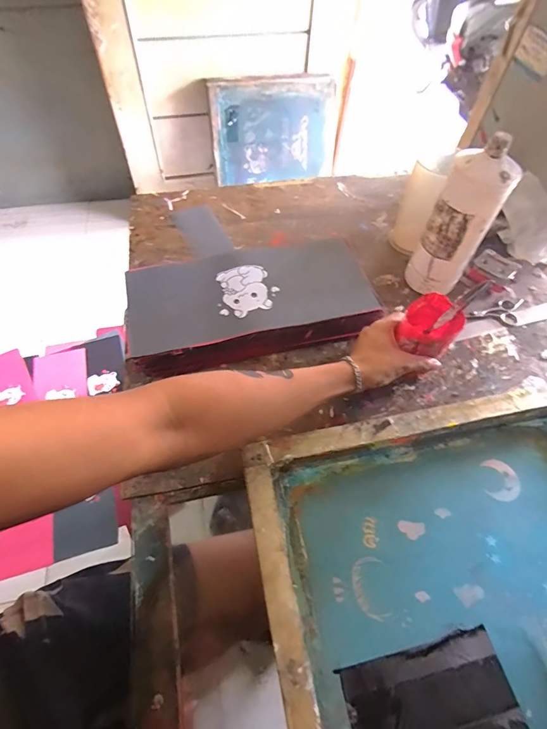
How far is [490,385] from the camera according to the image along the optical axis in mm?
542

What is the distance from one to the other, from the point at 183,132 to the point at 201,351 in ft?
3.910

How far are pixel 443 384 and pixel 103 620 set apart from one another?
1.701 feet

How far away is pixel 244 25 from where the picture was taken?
1.156 m

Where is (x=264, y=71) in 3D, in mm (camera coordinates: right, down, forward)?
(-31, -989, 1265)

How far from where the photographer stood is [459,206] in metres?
0.495

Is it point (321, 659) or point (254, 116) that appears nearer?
point (321, 659)

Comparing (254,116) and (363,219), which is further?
(254,116)

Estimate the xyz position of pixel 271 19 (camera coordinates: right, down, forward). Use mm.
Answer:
(-7, -1065, 1160)

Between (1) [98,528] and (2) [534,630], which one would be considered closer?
(2) [534,630]

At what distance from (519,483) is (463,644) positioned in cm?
19.8

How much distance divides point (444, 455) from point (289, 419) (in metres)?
0.224

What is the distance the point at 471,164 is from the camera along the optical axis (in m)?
0.470

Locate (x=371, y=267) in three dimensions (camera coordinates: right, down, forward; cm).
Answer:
(16.8, -16.6, 63.9)

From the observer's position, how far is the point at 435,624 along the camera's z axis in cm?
38.0

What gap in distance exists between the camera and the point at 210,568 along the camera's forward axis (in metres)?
0.482

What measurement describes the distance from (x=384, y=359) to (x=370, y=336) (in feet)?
0.141

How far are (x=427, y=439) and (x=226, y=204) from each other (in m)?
0.572

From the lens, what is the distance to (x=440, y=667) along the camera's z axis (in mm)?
361

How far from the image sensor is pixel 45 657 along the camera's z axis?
0.385 meters

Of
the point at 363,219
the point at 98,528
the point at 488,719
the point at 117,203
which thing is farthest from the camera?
the point at 117,203

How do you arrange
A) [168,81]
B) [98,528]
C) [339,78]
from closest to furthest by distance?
[98,528], [168,81], [339,78]

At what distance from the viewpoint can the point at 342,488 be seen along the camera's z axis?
0.453m
